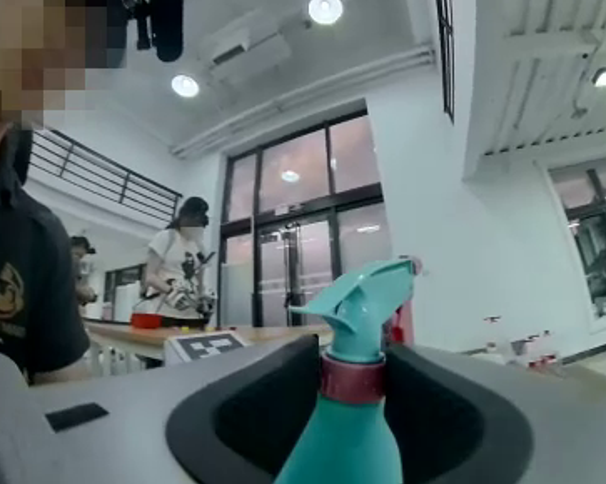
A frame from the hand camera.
distance camera to the pink collar @ (351, 378): 10 cm.
point (458, 341) distance from viewpoint: 259 cm.
distance from camera to point (272, 212): 440 cm.
point (573, 221) depth (from camera): 212 cm.
closest between point (339, 406) and point (531, 95): Point (339, 406).
point (494, 222) distance to camera: 255 cm.
